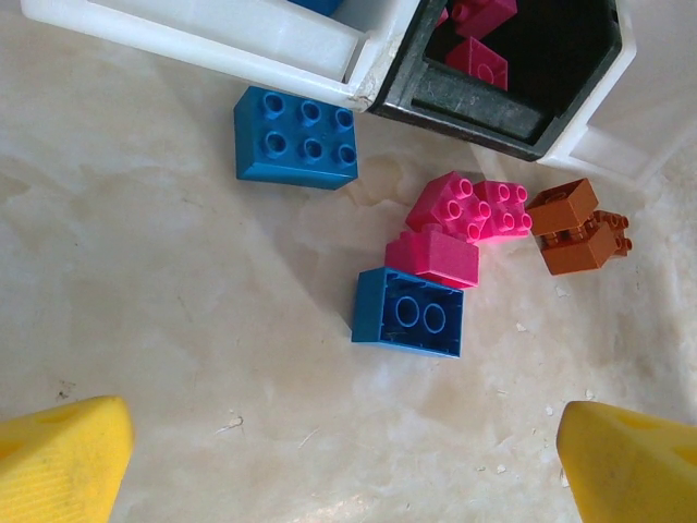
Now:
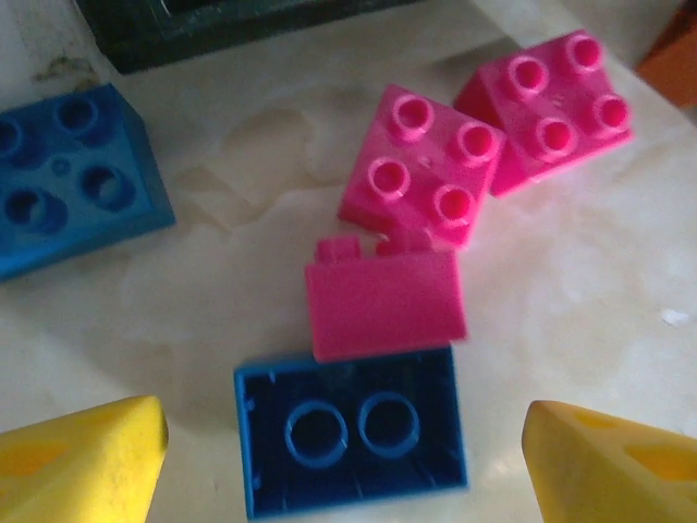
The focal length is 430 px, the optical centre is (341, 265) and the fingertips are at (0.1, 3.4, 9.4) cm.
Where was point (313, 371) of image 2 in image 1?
[411, 281]
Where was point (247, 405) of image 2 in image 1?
[386, 284]
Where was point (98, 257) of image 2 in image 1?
[292, 190]
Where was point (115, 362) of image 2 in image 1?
[288, 250]
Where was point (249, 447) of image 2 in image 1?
[383, 304]
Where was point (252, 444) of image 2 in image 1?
[384, 303]
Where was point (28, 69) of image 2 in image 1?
[352, 94]
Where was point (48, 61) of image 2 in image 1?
[360, 95]
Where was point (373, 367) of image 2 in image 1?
[430, 292]
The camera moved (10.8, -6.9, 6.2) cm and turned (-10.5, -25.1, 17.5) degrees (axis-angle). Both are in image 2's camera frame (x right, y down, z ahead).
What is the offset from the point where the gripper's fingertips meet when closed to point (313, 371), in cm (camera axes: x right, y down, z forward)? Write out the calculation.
Same point in image 1: (411, 281)
Lens distortion: small
Corrected for the turn = (411, 281) rotated by (10.5, 25.1, -17.5) degrees = (624, 137)
Parallax in x = 624 - 313 = 311 px
Pixels from centre = 624 - 341 = 283 px
Depth = (focal length * move right - pixels from centre * move ahead) / parallax = (430 * 10.8 - 283 * 6.2) / 311 = (4644 - 1754.6) / 311 = 2889.4 / 311 = 9.3 cm
Right of the camera = (x - centre x) * depth / focal length = (313 - 341) * 9.3 / 430 = -0.6 cm
Down from the camera = (y - centre y) * depth / focal length = (371 - 265) * 9.3 / 430 = 2.3 cm
Offset = (right, down, depth) - fingertips = (-0.6, 2.3, 9.3) - (0.1, 3.4, 9.4) = (-0.7, -1.1, -0.1) cm
Between the fingers? maybe
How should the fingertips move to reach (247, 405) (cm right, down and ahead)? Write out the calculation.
Same point in image 1: (386, 284)
Lens distortion: small
Corrected for the turn = (386, 284) rotated by (10.5, 25.1, -17.5) degrees = (591, 152)
Parallax in x = 591 - 247 = 344 px
Pixels from centre = 591 - 341 = 250 px
Depth = (focal length * move right - pixels from centre * move ahead) / parallax = (430 * 10.8 - 250 * 6.2) / 344 = (4644 - 1550) / 344 = 3094 / 344 = 9.0 cm
Right of the camera = (x - centre x) * depth / focal length = (247 - 341) * 9.0 / 430 = -2.0 cm
Down from the camera = (y - centre y) * depth / focal length = (405 - 265) * 9.0 / 430 = 2.9 cm
Offset = (right, down, depth) - fingertips = (-2.0, 2.9, 9.0) - (0.1, 3.4, 9.4) = (-2.1, -0.5, -0.4) cm
Between the fingers? maybe
